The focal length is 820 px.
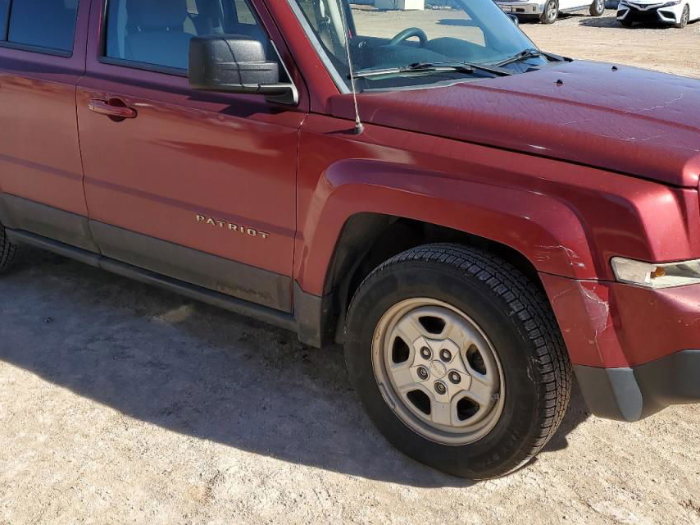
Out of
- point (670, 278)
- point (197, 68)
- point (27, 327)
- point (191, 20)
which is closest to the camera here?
point (670, 278)

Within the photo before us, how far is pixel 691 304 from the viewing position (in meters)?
2.52

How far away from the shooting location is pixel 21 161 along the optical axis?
429 cm

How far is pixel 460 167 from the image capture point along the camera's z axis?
2794 millimetres

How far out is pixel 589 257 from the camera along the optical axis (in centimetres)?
257

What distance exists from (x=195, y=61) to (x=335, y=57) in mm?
564

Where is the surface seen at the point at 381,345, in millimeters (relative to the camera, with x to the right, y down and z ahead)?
(122, 319, 3204)

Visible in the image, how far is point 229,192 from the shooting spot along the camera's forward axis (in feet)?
11.3

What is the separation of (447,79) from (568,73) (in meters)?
0.67

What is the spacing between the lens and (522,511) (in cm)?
296

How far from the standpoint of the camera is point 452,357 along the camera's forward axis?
9.89ft

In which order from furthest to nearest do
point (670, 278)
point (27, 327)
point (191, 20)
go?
1. point (27, 327)
2. point (191, 20)
3. point (670, 278)

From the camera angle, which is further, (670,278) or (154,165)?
(154,165)

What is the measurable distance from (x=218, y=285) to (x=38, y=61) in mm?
1506

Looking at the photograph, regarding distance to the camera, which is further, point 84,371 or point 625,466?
point 84,371

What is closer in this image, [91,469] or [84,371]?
[91,469]

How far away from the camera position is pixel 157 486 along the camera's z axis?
10.1 feet

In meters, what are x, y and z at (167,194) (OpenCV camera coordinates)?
(-0.81, -0.31, 3.68)

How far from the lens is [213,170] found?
11.4ft

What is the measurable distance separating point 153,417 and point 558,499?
1.68m

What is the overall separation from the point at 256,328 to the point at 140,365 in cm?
65

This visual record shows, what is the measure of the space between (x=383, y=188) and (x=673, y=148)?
984 millimetres

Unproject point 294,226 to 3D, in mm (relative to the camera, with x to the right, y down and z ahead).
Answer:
(-220, -144, 3289)
